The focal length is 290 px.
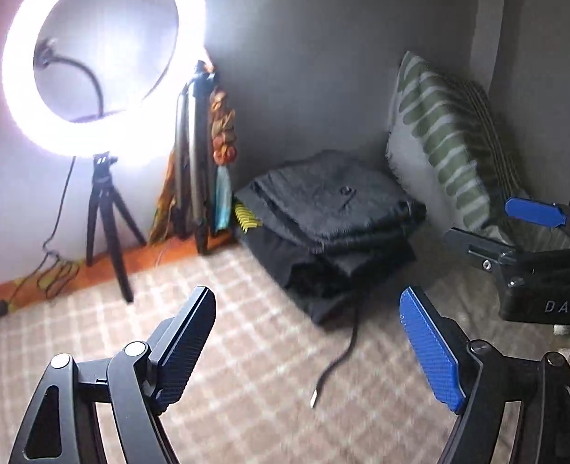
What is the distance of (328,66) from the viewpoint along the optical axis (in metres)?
0.47

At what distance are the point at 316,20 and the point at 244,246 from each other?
409mm

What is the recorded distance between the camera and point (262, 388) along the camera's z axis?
10.94 inches

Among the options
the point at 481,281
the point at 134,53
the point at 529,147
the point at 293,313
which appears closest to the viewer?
the point at 134,53

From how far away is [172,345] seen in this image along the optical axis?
0.08 m

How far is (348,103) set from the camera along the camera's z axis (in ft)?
1.82

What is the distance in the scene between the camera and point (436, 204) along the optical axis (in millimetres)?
621

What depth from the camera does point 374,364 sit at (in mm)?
310

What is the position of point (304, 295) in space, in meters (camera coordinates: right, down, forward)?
(0.024, 0.079, 0.351)

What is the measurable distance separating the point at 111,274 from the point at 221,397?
0.817 ft

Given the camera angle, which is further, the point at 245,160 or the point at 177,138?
the point at 245,160

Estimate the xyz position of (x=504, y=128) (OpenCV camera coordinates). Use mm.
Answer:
(1055, -488, 1034)

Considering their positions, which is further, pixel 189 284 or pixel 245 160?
pixel 245 160

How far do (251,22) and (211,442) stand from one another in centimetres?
51.9

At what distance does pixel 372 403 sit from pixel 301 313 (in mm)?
152

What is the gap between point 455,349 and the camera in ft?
0.23

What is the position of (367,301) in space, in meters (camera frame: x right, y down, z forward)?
(0.117, 0.101, 0.400)

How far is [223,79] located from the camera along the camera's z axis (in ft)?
1.22

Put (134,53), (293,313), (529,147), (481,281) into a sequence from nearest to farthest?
1. (134,53)
2. (293,313)
3. (481,281)
4. (529,147)

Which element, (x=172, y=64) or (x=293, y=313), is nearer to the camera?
(x=172, y=64)

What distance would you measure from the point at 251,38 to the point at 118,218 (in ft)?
1.10

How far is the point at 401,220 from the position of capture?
0.37 meters

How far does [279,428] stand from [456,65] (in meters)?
1.11
